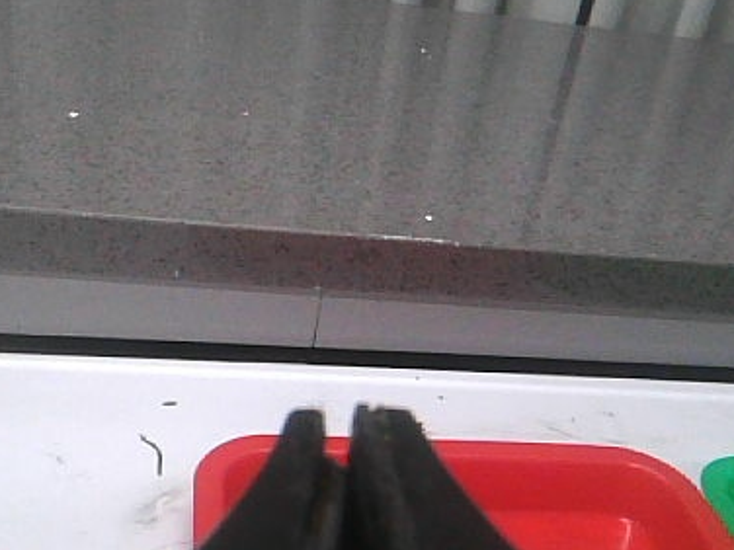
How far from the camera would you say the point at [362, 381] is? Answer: 607 millimetres.
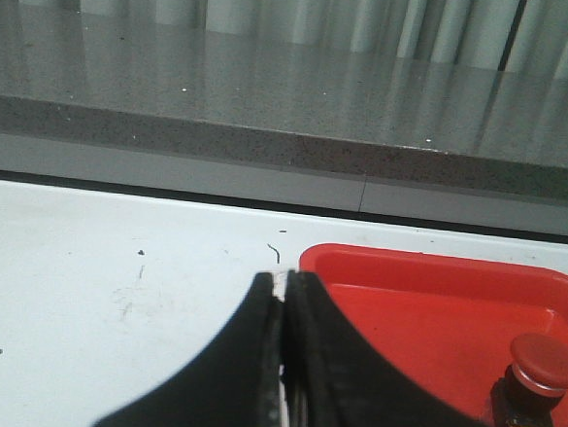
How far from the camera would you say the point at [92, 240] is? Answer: 451 millimetres.
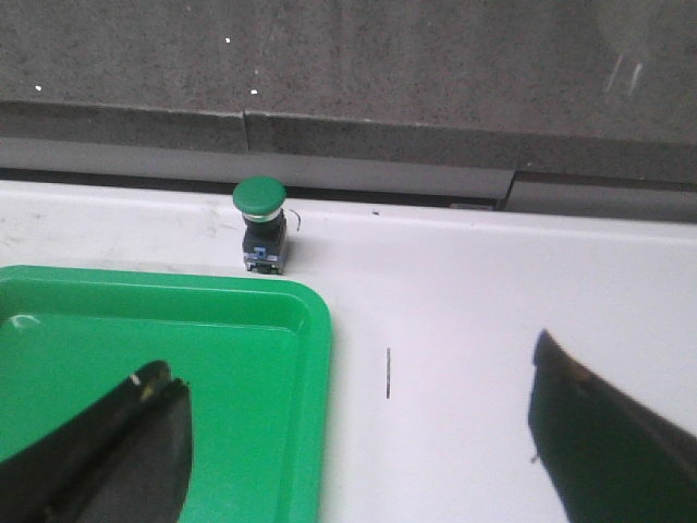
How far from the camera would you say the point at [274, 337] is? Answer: 393 millimetres.
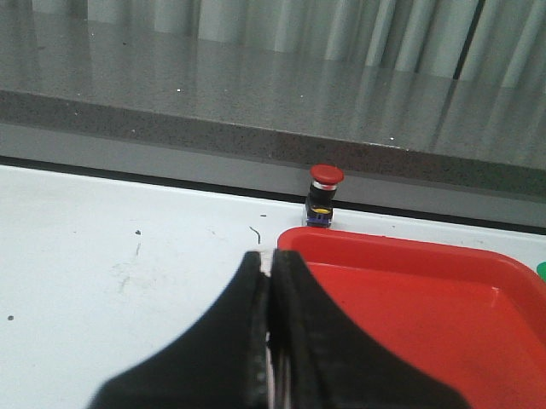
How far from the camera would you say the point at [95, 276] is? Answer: 370 millimetres.
